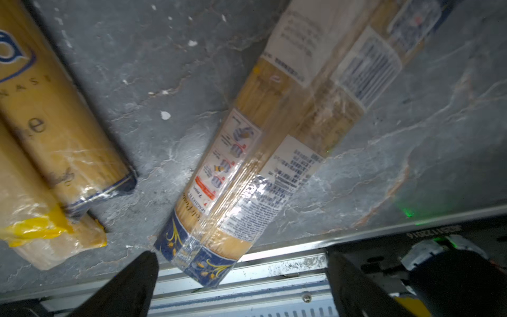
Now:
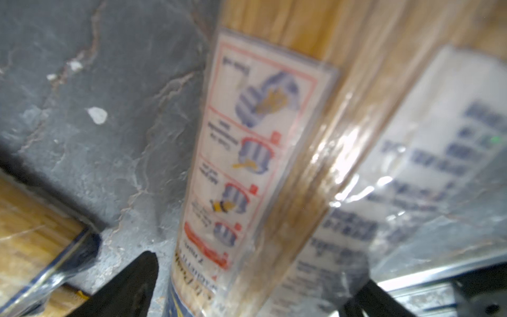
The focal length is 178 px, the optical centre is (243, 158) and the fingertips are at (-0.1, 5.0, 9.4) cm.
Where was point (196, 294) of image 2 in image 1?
[191, 216]
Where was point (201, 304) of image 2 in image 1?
[193, 221]
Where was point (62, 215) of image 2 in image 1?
[121, 161]
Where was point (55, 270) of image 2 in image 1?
[115, 188]
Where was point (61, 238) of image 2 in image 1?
[120, 172]
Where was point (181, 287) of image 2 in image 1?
[182, 213]
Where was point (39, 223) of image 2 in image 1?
[113, 160]
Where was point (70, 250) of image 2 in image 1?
[123, 181]
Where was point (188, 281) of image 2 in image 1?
[188, 208]
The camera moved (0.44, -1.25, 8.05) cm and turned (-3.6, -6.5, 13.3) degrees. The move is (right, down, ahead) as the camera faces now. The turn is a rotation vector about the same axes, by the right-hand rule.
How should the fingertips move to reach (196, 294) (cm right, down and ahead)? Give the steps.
Match in image 1: (191, 216)
Lens distortion: small
Without the rotation = (191, 216) rotated by (3.6, 6.5, -13.3) degrees = (226, 210)
Parallax in y = 210 - 294 = -84 px
Pixels from centre = 210 - 158 = 52 px
Depth = (focal length * move down - pixels from centre * move ahead) / parallax = (178 * (-1.25) - 52 * 8.05) / (-84) = (-222.5 - 418.6) / (-84) = -641.1 / (-84) = 7.6 cm
Right of the camera: about -2.0 cm
Down from the camera: about 5.5 cm
From the fingertips = (right, down, depth) - fingertips = (-2.0, 5.5, 7.6) - (-0.1, 5.0, 9.4) = (-1.9, 0.5, -1.8) cm
Between the fingers? yes
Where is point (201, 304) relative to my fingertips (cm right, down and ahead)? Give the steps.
Match in image 1: (193, 221)
Lens distortion: small
Without the rotation = (193, 221) rotated by (3.6, 6.5, -13.3) degrees = (229, 215)
Parallax in y = 215 - 304 = -89 px
Pixels from centre = 215 - 158 = 57 px
Depth = (focal length * move down - pixels from centre * move ahead) / parallax = (178 * (-1.25) - 57 * 8.05) / (-89) = (-222.5 - 458.85) / (-89) = -681.35 / (-89) = 7.7 cm
Right of the camera: about -1.8 cm
Down from the camera: about 5.9 cm
From the fingertips = (right, down, depth) - fingertips = (-1.8, 5.9, 7.7) - (-0.1, 5.0, 9.4) = (-1.7, 0.9, -1.7) cm
Between the fingers? yes
